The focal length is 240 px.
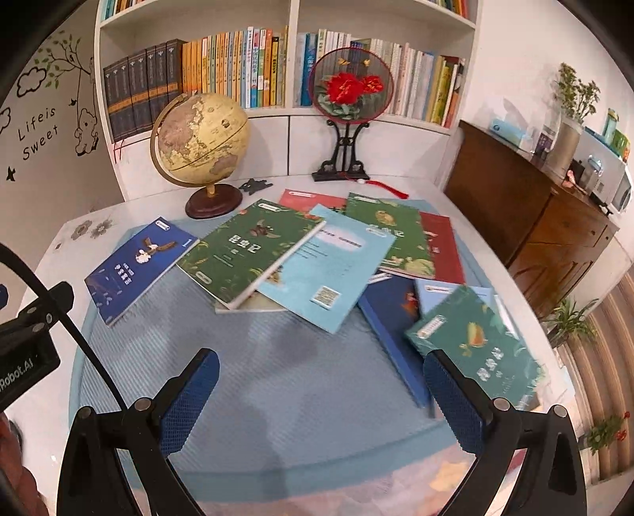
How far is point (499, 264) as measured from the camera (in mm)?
441

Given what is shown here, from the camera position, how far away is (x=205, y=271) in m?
0.34

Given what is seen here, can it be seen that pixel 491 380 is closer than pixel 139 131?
Yes

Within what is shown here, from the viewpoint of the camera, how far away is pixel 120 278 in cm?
32.6

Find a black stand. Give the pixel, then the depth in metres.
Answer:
(344, 174), 0.597 metres

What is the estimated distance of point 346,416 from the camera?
0.24 metres

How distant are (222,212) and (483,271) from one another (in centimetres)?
54.3

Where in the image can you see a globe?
(200, 139)

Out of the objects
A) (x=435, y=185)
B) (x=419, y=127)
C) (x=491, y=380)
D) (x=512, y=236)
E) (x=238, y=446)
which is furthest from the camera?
(x=435, y=185)

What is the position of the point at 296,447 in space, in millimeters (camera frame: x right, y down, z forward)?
(-24, 172, 213)

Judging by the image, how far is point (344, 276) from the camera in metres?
0.34

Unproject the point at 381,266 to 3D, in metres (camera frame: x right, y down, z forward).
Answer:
(0.094, -0.022, 0.365)

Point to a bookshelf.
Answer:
[238, 68]

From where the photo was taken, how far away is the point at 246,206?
0.49 meters

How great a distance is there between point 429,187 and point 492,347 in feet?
1.71

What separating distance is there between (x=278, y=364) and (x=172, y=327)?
0.16 meters

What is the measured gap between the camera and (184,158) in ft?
1.07

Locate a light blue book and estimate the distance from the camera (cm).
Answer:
[329, 270], 35.0 cm

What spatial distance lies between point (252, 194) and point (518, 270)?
0.72 meters

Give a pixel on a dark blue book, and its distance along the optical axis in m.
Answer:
(137,268), 0.342 m

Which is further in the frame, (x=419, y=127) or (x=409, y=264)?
(x=419, y=127)

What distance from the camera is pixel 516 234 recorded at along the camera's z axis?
0.44 m

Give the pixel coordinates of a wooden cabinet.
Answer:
[535, 230]
